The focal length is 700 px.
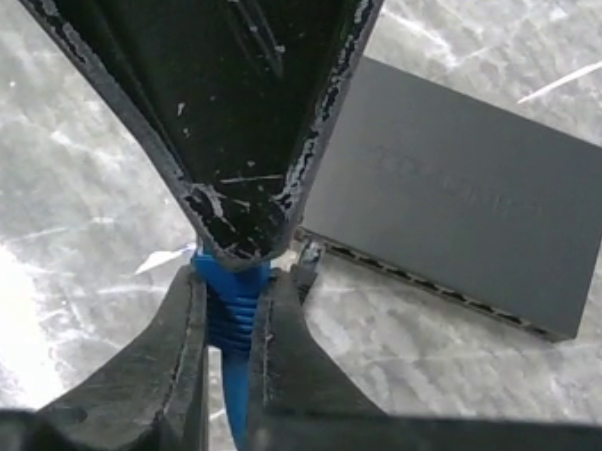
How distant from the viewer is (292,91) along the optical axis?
10.2 cm

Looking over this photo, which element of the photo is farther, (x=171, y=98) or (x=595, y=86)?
(x=595, y=86)

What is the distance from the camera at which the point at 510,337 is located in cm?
36.1

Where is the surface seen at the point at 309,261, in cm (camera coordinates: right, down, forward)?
(0.3, 1.7, 34.4)

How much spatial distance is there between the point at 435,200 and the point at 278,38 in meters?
0.26

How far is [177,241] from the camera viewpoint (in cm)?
35.7

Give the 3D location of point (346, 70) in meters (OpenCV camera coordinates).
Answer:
(0.006, -0.022, 0.100)

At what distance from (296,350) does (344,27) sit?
1.78 inches

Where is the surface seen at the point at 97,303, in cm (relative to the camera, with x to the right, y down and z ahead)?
(-10.1, 3.9, 34.4)

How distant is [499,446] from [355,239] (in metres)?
0.31

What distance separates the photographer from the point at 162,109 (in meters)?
0.10

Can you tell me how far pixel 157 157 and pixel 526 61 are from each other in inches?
13.43

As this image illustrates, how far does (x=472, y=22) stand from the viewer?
1.334ft

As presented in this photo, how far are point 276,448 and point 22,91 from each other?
1.237 ft

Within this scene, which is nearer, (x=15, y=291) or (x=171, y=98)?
(x=171, y=98)

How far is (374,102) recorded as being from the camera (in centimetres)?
35.9

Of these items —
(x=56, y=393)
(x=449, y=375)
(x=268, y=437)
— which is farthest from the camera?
(x=449, y=375)

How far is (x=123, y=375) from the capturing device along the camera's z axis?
0.291 feet

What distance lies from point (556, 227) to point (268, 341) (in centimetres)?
28.3

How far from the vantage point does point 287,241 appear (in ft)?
0.39

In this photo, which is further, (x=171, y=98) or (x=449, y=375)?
(x=449, y=375)

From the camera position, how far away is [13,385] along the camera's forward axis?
1.085 feet

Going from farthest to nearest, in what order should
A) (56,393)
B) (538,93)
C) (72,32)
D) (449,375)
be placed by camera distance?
(538,93)
(449,375)
(56,393)
(72,32)
